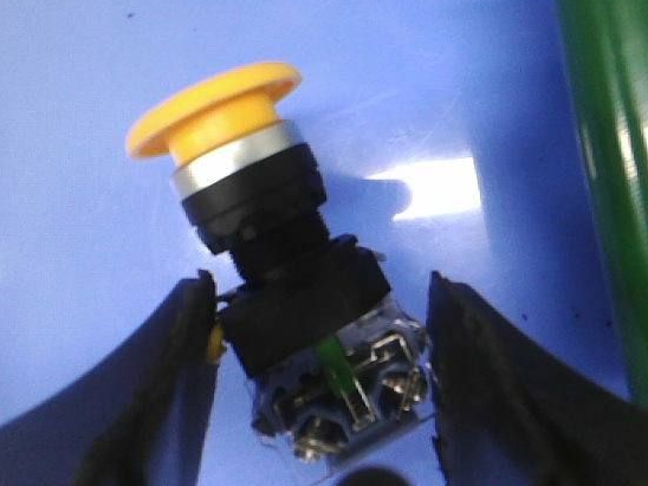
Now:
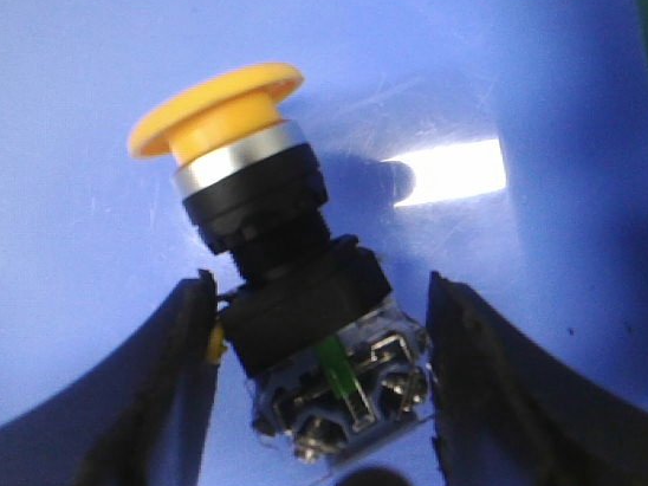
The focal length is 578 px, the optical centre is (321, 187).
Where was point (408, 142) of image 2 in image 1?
[382, 148]
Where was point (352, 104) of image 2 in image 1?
[331, 116]
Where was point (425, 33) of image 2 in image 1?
[395, 53]
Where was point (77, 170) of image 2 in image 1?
[81, 179]
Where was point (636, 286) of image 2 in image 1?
[583, 275]
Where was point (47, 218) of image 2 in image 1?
[54, 222]
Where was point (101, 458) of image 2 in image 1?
on the gripper
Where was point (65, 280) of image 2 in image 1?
[71, 279]
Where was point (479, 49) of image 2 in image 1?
[443, 66]
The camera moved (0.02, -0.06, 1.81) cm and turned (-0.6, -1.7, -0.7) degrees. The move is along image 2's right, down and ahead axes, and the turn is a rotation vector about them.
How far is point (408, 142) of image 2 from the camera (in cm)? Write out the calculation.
Same point in image 1: (382, 148)
Lens distortion: small
With the camera's turn undone = (382, 148) rotated by (0.6, 1.7, 0.7) degrees = (400, 143)
Parallax in x = 400 - 408 = -8 px, too small to triangulate
Depth ~ 16.0 cm
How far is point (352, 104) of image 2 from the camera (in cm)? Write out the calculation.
Same point in image 1: (331, 116)
Lens distortion: small
With the camera's turn undone = (331, 116) rotated by (0.6, 1.7, 0.7) degrees = (349, 110)
Parallax in y = 110 - 104 = 6 px, too small to triangulate
Depth ~ 16.2 cm
